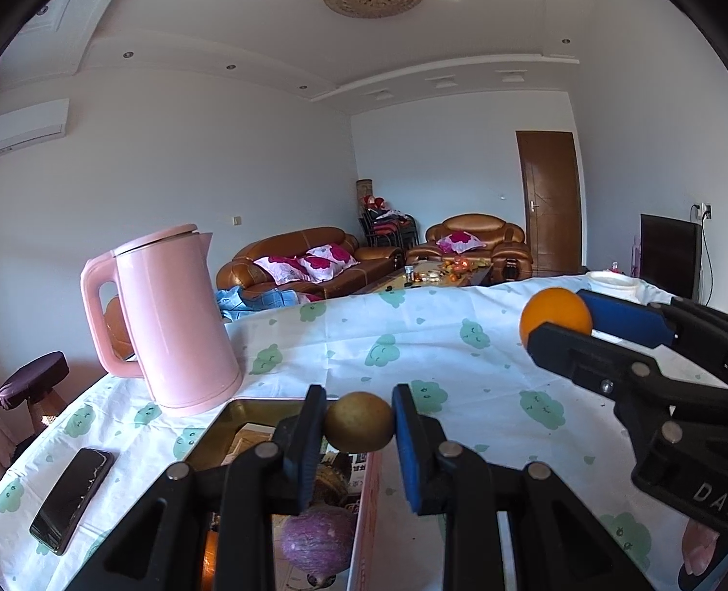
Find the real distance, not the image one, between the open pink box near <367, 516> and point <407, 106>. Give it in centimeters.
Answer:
499.9 cm
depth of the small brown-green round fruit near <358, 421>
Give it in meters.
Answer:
0.096 m
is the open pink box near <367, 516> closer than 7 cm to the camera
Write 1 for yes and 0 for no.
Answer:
0
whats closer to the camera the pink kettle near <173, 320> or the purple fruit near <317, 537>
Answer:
the purple fruit
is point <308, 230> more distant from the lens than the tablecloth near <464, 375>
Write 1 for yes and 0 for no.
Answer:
1
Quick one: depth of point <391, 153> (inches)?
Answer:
170.2 in
